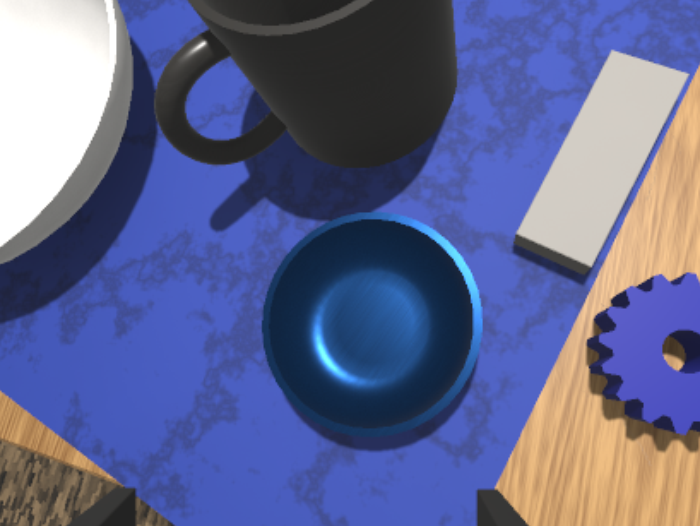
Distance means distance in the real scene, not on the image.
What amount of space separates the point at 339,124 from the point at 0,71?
22.1cm

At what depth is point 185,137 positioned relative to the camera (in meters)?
0.182

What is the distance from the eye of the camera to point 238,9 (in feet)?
0.646

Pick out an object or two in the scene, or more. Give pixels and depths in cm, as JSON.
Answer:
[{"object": "bowl", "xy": [372, 324], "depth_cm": 20.7}, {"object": "mug", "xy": [329, 65], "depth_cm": 15.4}, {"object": "block", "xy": [599, 161], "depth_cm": 18.9}]

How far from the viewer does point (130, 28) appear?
0.911 feet

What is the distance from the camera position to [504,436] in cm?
19.0

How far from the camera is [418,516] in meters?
0.191

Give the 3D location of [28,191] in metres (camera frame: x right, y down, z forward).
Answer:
(-0.165, -0.037, 0.265)

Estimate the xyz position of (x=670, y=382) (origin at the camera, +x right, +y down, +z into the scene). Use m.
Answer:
(0.102, 0.038, 0.163)

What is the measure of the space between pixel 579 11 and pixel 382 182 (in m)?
0.110

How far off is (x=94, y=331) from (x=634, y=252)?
0.770 feet

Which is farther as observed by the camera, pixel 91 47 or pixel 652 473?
pixel 91 47

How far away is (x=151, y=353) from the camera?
0.232 meters

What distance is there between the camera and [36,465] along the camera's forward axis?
3.683 feet

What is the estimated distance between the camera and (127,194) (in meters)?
0.255

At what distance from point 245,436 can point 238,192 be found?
10.8cm
